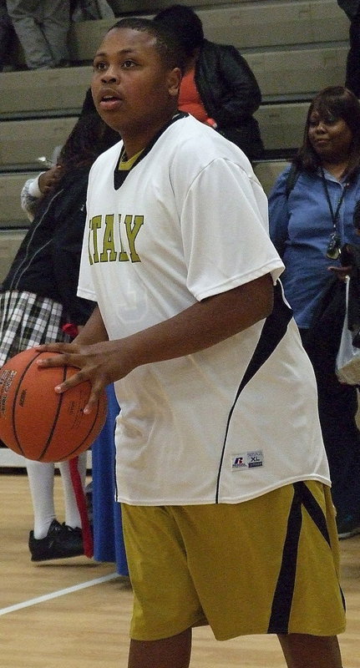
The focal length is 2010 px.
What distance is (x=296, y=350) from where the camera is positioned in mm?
3860

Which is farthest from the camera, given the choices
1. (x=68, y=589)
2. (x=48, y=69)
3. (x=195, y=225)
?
(x=48, y=69)

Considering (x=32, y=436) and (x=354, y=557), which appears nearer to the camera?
(x=32, y=436)

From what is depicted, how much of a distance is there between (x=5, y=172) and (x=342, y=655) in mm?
8603

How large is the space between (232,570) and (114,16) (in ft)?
35.4

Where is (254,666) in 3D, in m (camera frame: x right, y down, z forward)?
(0.20, 0.90, 5.44)

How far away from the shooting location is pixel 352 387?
8107 millimetres

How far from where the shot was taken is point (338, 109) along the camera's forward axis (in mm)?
7969

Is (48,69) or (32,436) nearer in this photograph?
(32,436)

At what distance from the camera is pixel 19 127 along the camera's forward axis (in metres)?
13.6

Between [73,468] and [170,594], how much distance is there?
3.39 meters

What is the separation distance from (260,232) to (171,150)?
0.86 feet

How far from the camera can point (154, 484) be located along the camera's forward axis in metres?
3.83

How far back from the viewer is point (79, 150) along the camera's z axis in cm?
754

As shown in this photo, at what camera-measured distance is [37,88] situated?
13765 millimetres

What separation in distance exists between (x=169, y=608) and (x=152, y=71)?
1011mm

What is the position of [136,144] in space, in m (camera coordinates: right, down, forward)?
(-0.08, -0.37, 3.90)

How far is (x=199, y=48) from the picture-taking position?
34.3 feet

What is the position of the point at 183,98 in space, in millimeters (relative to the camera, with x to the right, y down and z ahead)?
(17, -1208, 10294)

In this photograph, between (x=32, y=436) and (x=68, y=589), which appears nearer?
(x=32, y=436)

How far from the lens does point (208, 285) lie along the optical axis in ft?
11.7

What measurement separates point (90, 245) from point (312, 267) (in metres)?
3.93

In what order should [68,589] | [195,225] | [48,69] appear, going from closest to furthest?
[195,225]
[68,589]
[48,69]
